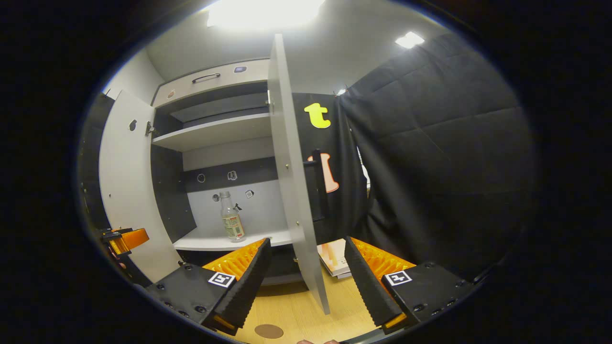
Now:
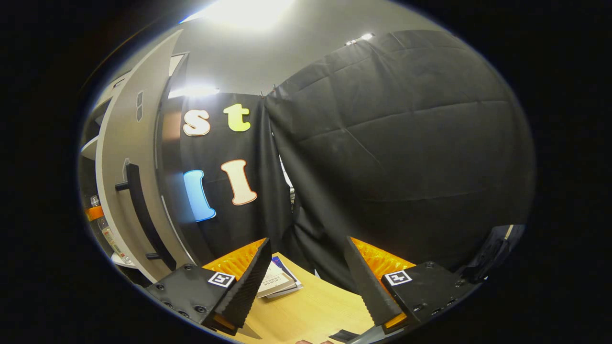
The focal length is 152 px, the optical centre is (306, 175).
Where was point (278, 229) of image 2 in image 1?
[353, 218]
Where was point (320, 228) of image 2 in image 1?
[392, 217]
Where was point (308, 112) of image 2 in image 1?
[385, 113]
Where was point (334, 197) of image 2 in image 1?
[409, 189]
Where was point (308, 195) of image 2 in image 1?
[384, 187]
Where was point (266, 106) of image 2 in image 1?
[342, 105]
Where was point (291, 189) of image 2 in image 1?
[368, 181]
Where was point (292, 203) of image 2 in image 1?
[368, 194]
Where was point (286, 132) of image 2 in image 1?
[365, 130]
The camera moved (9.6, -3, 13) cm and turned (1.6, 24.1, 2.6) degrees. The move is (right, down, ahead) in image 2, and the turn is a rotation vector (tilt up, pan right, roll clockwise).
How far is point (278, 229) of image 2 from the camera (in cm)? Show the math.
In image 1: (353, 218)
Lens distortion: too large to triangulate
Depth by eye ≈ 94.2 cm
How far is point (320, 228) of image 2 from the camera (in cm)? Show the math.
In image 1: (392, 217)
Lens distortion: too large to triangulate
Depth by eye ≈ 83.4 cm
